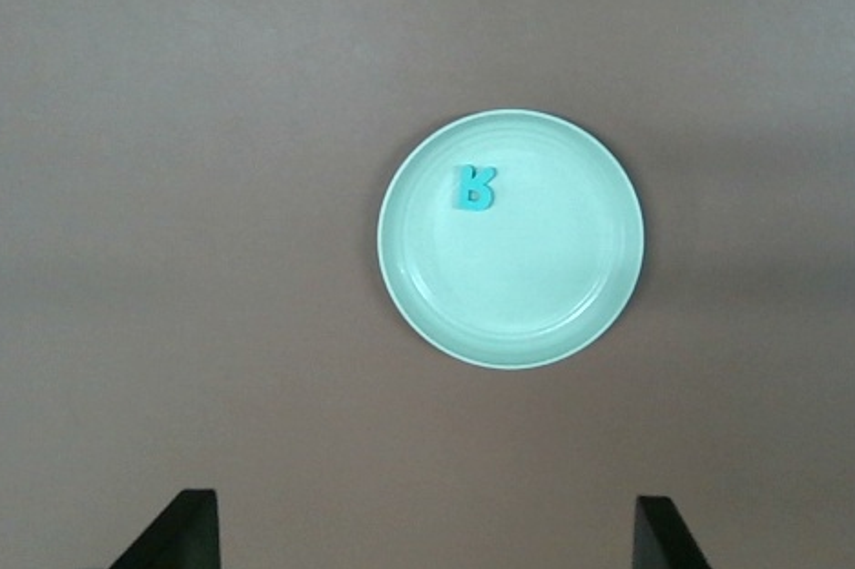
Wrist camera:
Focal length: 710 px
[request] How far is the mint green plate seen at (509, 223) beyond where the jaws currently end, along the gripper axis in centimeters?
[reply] 39.4
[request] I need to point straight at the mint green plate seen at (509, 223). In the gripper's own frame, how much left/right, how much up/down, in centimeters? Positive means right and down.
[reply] +3.9, -5.9
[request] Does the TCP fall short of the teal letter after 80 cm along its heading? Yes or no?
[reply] No
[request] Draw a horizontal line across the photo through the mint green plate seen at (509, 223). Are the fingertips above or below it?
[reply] Below
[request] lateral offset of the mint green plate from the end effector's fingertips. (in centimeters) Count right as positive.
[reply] +3.9
